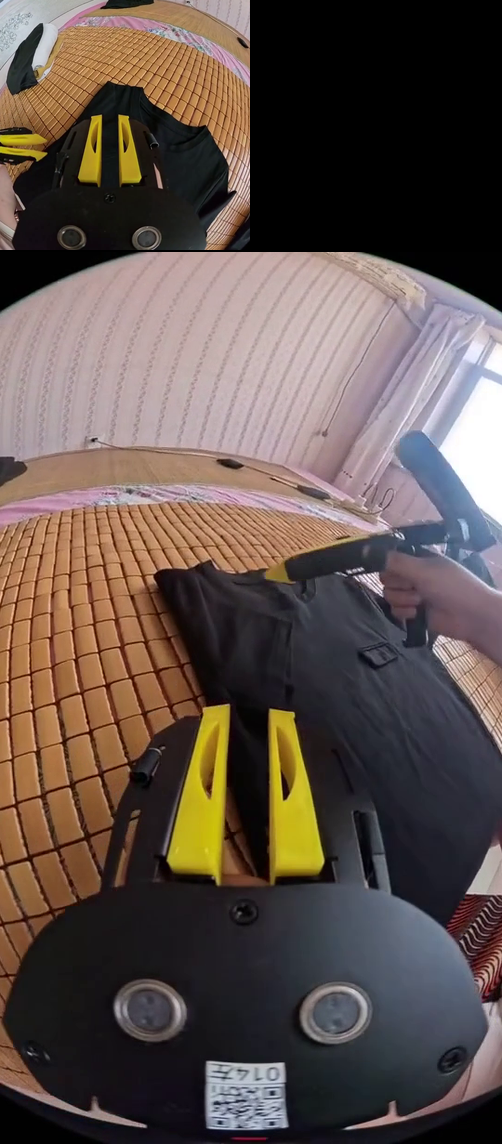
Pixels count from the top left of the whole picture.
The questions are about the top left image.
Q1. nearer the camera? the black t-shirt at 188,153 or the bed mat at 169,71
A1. The black t-shirt.

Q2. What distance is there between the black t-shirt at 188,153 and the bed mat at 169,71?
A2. 25.8 centimetres.

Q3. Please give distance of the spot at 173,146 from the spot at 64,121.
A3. 31.6 centimetres.

